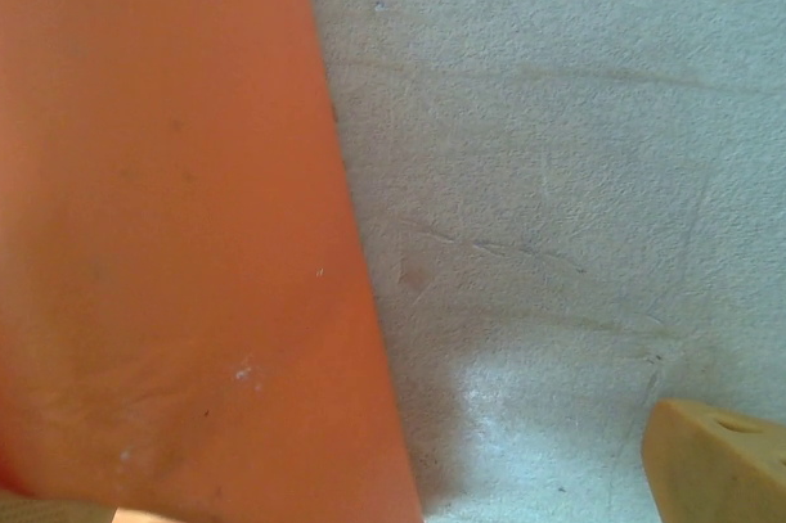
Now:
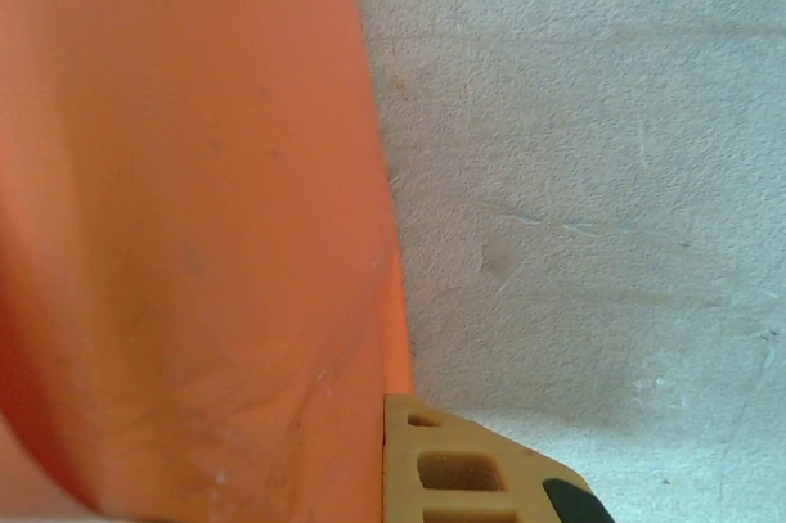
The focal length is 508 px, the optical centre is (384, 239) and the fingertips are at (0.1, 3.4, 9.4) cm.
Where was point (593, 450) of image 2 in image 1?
[497, 455]
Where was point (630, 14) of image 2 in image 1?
[536, 55]
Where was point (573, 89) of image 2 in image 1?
[484, 120]
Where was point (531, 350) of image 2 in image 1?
[443, 359]
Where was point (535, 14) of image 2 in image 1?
[452, 50]
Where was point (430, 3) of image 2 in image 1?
[359, 33]
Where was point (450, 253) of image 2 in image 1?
[372, 265]
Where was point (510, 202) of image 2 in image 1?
[426, 221]
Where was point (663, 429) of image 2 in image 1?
[559, 440]
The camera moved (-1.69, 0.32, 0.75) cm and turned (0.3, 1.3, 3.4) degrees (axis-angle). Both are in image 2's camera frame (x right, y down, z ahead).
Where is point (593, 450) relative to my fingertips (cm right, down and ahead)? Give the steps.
Same point in image 1: (497, 455)
Lens distortion: small
Corrected for the turn = (497, 455) rotated by (-0.3, -1.3, -3.4) degrees = (498, 450)
Parallax in x = 498 − 593 = -95 px
Pixels from centre = 498 − 384 = 114 px
Depth = (focal length × move right − pixels from centre × move ahead) / parallax = (508 × (-1.69) − 114 × 0.75) / (-95) = (-858.52 − 85.5) / (-95) = -944.02 / (-95) = 9.9 cm
Right of the camera = (x − centre x) × depth / focal length = (593 − 384) × 9.9 / 508 = 4.1 cm
Down from the camera = (y − centre y) × depth / focal length = (450 − 239) × 9.9 / 508 = 4.1 cm
Offset = (right, down, depth) − fingertips = (4.1, 4.1, 9.9) − (0.1, 3.4, 9.4) = (4.0, 0.7, 0.5) cm
Between the fingers? maybe
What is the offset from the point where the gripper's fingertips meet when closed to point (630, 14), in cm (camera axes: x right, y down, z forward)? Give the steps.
Same point in image 1: (536, 55)
Lens distortion: small
Corrected for the turn = (536, 55) rotated by (-0.3, -1.3, -3.4) degrees = (512, 51)
Parallax in x = 512 − 630 = -118 px
Pixels from centre = 512 − 384 = 128 px
Depth = (focal length × move right − pixels from centre × move ahead) / parallax = (508 × (-1.69) − 128 × 0.75) / (-118) = (-858.52 − 96) / (-118) = -954.52 / (-118) = 8.1 cm
Right of the camera = (x − centre x) × depth / focal length = (630 − 384) × 8.1 / 508 = 3.9 cm
Down from the camera = (y − centre y) × depth / focal length = (14 − 239) × 8.1 / 508 = -3.6 cm
Offset = (right, down, depth) − fingertips = (3.9, -3.6, 8.1) − (0.1, 3.4, 9.4) = (3.8, -7.0, -1.3) cm
Between the fingers? no
